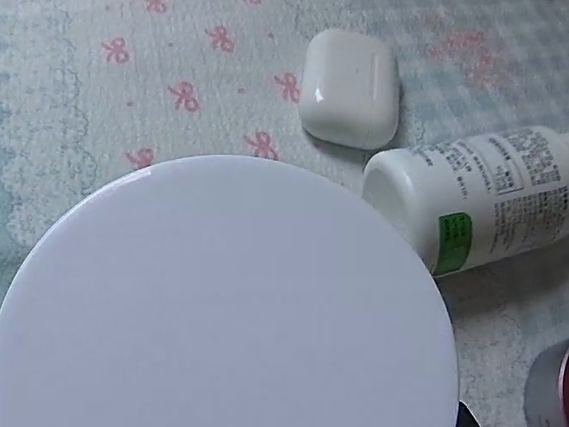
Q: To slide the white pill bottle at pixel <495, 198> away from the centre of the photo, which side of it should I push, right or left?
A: left
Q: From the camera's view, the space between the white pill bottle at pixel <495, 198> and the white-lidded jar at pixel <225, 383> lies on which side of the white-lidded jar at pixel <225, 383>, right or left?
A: right
